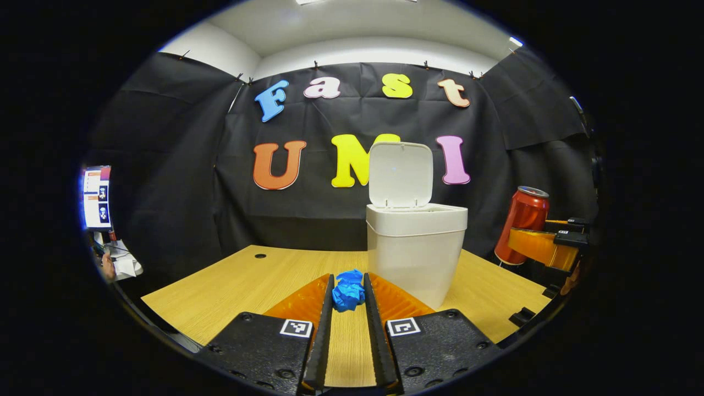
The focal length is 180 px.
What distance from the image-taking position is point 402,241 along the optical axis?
0.266 meters

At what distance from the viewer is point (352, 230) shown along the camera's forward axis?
761mm

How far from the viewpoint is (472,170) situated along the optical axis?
2.437 feet

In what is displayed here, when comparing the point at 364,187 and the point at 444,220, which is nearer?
the point at 444,220

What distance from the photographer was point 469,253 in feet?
2.033

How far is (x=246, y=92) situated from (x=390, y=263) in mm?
1315

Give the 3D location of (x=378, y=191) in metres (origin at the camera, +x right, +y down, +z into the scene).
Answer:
(0.074, -0.029, 0.441)

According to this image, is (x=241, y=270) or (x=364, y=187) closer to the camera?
(x=241, y=270)

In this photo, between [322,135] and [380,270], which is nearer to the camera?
[380,270]

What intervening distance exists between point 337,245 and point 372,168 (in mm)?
478

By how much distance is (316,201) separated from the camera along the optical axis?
0.784 metres

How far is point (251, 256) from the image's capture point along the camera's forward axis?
0.604 metres

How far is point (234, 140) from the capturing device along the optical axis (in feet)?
2.555

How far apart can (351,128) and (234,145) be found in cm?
64.9

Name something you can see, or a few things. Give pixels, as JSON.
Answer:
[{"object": "lit monitor", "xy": [97, 197]}]

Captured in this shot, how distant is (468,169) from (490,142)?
0.810 ft

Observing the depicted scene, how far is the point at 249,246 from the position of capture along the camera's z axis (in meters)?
0.734

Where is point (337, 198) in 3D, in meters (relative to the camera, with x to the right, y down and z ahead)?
(-0.050, -0.012, 0.785)
